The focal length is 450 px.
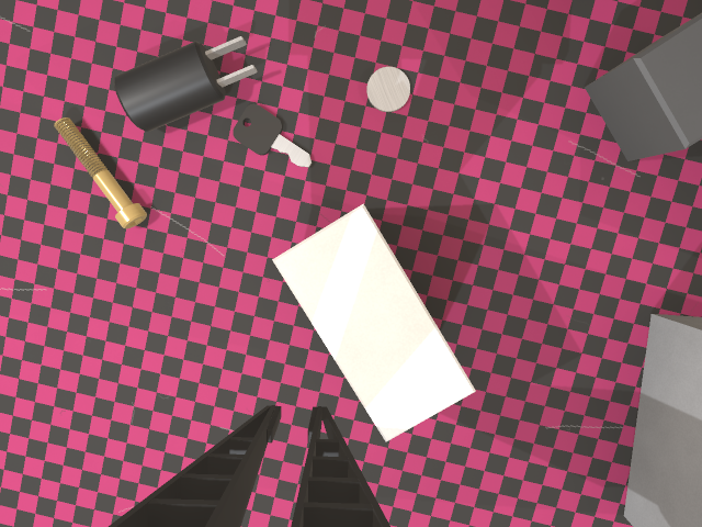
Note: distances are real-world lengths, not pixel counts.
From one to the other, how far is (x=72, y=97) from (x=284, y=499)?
222mm

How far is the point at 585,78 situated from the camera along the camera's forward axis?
0.204 metres

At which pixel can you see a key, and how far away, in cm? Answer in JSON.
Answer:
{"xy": [267, 135], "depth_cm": 20.7}

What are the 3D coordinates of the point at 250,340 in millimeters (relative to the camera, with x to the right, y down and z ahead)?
(-50, 38, 220)

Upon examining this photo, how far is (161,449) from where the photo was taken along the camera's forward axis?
22.7 cm

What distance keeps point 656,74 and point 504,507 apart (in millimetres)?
206

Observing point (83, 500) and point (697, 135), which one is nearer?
point (697, 135)

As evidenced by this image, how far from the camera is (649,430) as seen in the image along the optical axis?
0.683ft

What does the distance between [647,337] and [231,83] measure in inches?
9.14

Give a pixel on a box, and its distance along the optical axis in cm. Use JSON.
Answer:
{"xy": [374, 323], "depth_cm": 14.4}

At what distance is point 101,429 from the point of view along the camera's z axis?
22.7cm

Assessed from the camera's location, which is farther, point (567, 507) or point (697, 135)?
point (567, 507)

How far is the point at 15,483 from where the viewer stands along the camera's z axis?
0.759 ft

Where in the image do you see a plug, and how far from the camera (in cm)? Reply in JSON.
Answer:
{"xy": [176, 85], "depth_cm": 18.7}

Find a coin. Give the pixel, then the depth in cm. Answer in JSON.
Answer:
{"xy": [388, 89], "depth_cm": 20.5}

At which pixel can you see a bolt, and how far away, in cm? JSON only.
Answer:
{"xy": [101, 175], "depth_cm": 20.4}

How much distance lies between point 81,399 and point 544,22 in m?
0.287

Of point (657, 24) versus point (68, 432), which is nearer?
point (657, 24)

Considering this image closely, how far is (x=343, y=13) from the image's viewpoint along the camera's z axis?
0.204 m

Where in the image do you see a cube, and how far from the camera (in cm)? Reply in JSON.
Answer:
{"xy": [655, 94], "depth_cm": 16.7}

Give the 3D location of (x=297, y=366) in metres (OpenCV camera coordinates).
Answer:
(-0.026, 0.051, 0.221)

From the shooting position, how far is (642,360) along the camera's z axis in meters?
0.216

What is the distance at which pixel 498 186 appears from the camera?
0.689ft
